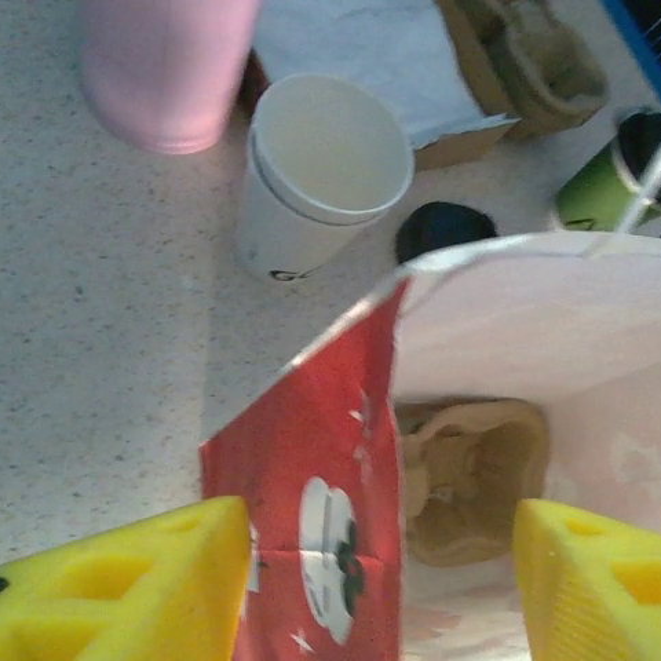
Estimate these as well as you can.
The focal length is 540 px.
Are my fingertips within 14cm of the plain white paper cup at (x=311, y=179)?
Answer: no
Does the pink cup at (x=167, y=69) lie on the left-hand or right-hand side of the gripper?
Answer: left
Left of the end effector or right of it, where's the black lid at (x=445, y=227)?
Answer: right
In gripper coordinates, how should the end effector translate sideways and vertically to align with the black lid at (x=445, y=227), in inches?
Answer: right by 1.9in, then down by 1.8in
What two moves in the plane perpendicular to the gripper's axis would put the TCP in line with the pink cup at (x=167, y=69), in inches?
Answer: left by 4.9in, then up by 2.6in
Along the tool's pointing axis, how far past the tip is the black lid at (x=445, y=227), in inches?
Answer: 13.5in
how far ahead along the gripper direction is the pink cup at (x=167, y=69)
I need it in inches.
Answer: 10.7in
